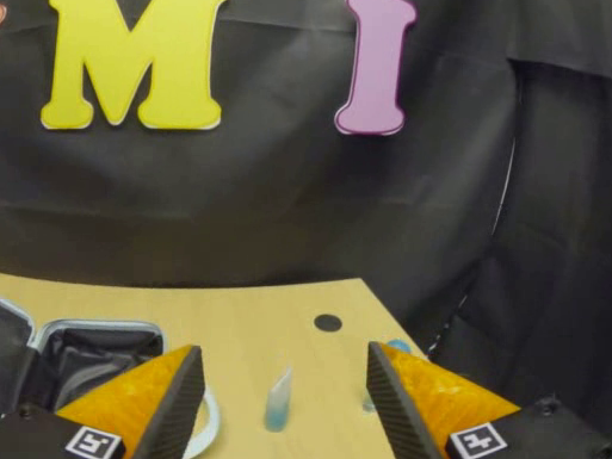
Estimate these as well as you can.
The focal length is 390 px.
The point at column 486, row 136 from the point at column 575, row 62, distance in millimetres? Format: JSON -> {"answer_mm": 326}
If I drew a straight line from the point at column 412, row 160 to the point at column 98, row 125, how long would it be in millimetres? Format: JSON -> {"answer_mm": 644}
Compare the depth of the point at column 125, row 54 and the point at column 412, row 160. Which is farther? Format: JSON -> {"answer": "point at column 412, row 160"}
